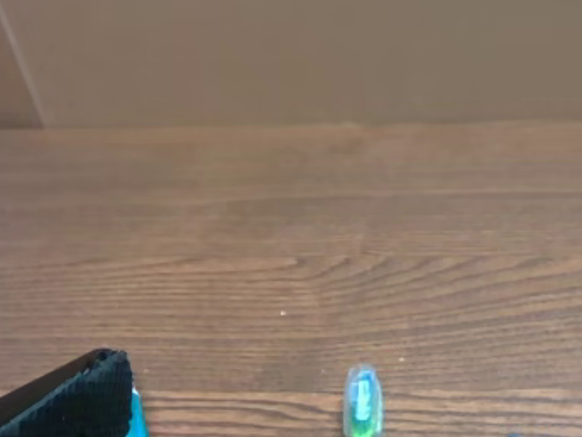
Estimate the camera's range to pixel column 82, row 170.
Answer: 58.9 cm
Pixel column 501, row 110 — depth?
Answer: 56.8 cm
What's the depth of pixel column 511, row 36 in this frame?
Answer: 52.3 cm
